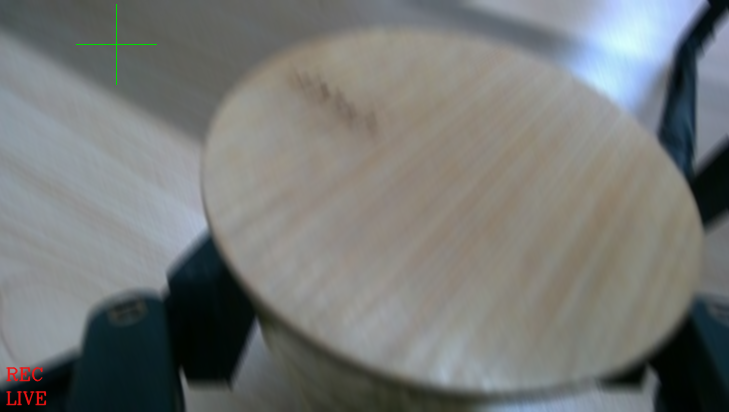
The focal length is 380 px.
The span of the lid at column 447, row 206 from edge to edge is 0.06 metres.
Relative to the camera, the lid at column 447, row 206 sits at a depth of 0.04 metres.
